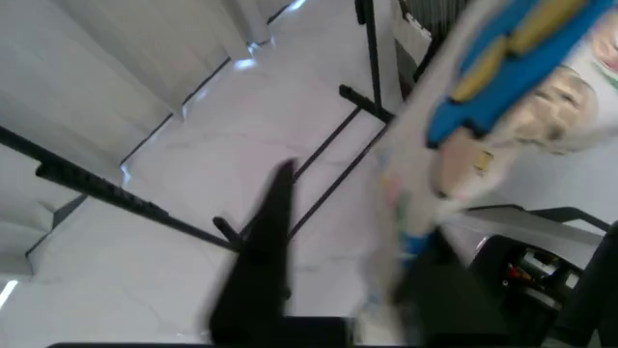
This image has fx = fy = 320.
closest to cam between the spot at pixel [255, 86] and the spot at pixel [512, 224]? spot at pixel [512, 224]
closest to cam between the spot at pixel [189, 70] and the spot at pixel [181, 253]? spot at pixel [181, 253]
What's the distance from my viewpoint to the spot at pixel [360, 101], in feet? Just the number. 4.1
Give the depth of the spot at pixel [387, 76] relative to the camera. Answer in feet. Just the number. 4.2
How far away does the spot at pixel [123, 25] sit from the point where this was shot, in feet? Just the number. 3.7
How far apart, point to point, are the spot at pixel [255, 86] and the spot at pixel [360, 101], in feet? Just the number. 1.6
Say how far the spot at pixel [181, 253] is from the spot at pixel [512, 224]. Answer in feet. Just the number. 3.5
